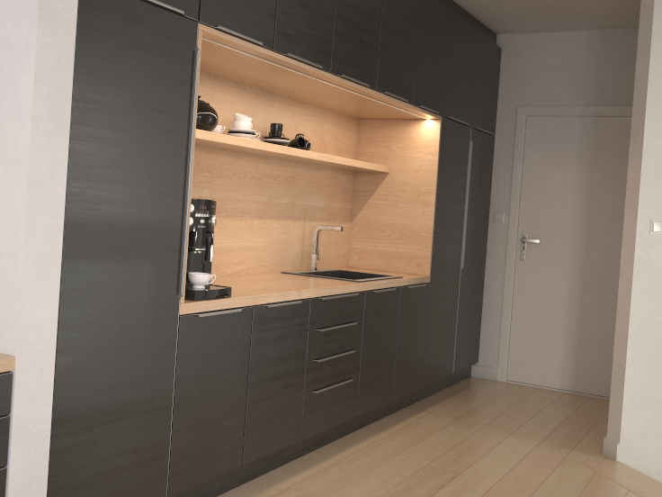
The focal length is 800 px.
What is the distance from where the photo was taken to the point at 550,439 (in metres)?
4.71

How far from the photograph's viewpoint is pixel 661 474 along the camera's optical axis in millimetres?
4479

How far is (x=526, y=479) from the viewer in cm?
396

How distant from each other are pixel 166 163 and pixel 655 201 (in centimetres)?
278

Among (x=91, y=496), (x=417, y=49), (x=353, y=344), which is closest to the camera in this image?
(x=91, y=496)

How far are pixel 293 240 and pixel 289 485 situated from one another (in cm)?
167

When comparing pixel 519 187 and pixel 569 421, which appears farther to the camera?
pixel 519 187

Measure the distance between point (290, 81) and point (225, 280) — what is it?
1062 millimetres

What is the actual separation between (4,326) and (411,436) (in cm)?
276

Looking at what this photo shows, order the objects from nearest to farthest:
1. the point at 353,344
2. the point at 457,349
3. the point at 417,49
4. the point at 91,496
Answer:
the point at 91,496
the point at 353,344
the point at 417,49
the point at 457,349

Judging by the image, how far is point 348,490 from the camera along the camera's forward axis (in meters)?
3.59

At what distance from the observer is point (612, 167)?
5.91m

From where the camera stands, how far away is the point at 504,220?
628 cm

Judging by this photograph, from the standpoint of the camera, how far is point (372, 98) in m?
4.44

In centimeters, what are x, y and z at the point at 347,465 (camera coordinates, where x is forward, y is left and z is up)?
(395, -8, -106)

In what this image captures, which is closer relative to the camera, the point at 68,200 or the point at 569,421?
the point at 68,200

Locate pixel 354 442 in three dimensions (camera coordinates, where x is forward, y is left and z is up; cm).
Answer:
(434, -13, -104)

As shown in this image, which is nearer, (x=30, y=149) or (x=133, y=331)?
(x=30, y=149)

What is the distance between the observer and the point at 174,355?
2964 mm

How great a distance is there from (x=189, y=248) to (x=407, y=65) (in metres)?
2.06

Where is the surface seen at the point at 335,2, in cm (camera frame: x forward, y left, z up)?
(383, -2, 119)

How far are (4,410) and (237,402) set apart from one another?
1.22m

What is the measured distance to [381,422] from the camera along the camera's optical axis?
4.79 metres
